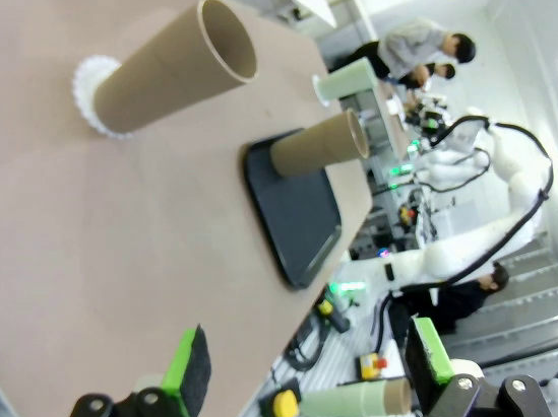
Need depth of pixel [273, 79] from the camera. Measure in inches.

I'd estimate 30.2 inches.

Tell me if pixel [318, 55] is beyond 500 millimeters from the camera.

yes

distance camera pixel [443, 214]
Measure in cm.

It's roughly 264.0 centimeters from the lens.

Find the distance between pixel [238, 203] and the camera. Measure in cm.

It's roughly 53.7 centimeters from the lens.

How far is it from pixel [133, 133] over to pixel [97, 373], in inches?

About 10.0 inches, straight-line.

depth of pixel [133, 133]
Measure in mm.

386 millimeters, roughly.

